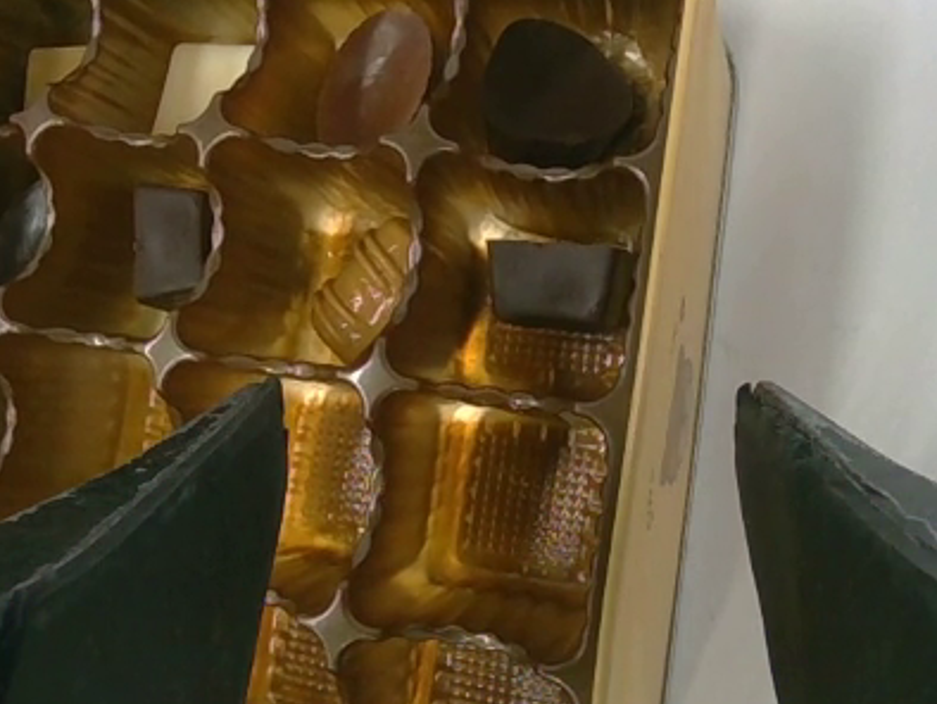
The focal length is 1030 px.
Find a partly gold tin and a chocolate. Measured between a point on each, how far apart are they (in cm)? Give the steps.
Partly gold tin: at (112, 32), depth ≈ 22.3 cm
Chocolate: at (555, 86), depth ≈ 20.3 cm
Difference across the image ≈ 9.7 cm
Depth difference = 22.3 − 20.3 = 2.0 cm
Distance = √(difference across the image² + depth difference²) = √(9.7² + 2.0²) = 9.9 cm
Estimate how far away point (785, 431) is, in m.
0.121
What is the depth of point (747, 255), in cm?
21.7
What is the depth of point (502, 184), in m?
0.191
